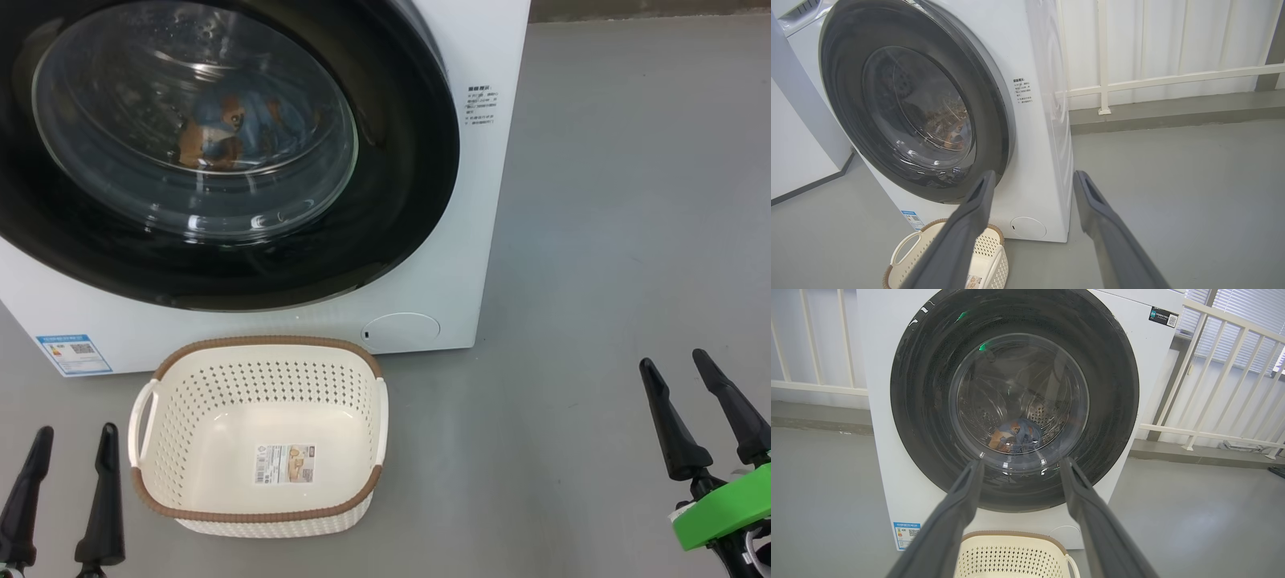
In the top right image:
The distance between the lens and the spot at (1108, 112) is 115.7 cm.
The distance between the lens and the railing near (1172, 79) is 103.3 cm.
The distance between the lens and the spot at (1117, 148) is 96.4 cm.
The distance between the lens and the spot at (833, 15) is 34.2 cm.
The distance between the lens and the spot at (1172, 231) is 53.2 cm.
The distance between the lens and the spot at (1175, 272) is 44.0 cm.
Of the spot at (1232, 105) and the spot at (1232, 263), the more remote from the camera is the spot at (1232, 105).
